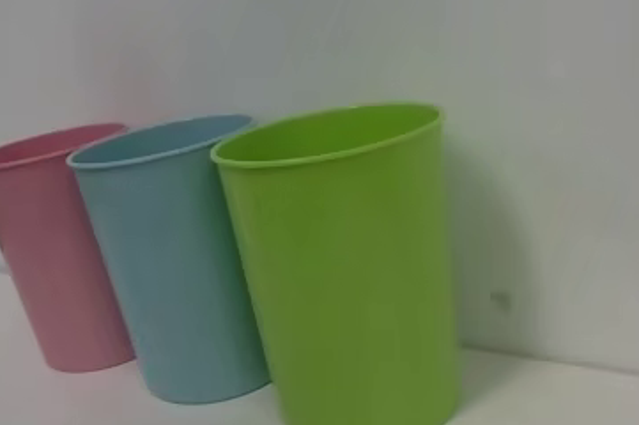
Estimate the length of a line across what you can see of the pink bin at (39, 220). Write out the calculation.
True span ≈ 25.6 cm
Edge pixels: (44, 135), (55, 367)
Span in the image = √((55 - 44)² + (367 - 135)²) = 232 px
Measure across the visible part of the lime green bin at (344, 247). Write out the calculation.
True span ≈ 14.5 cm
Edge pixels: (247, 285), (451, 272)
Span in the image = √((451 - 247)² + (285 - 272)²) = 204 px
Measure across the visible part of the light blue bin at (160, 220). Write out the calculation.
True span ≈ 26.1 cm
Edge pixels: (158, 126), (208, 400)
Span in the image = √((208 - 158)² + (400 - 126)²) = 279 px
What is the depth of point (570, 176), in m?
0.50
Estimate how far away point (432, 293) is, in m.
0.48
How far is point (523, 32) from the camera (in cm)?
47.9
